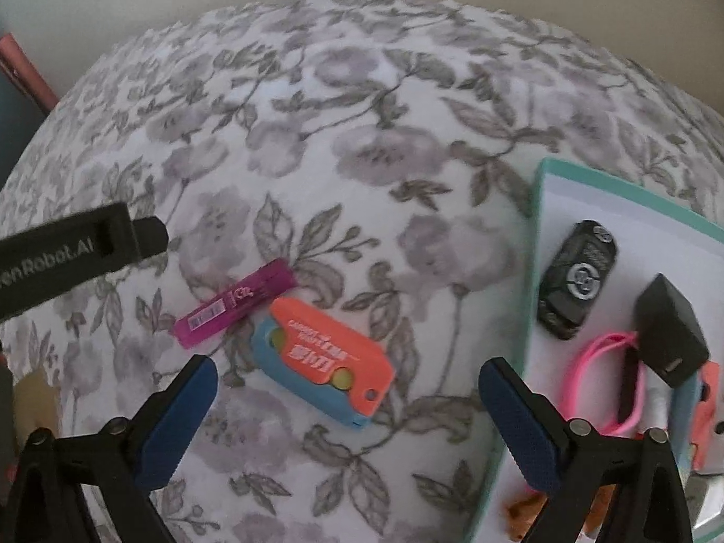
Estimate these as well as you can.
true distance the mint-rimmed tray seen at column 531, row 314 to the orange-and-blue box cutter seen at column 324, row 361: 0.096 m
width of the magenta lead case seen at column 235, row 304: 0.019 m
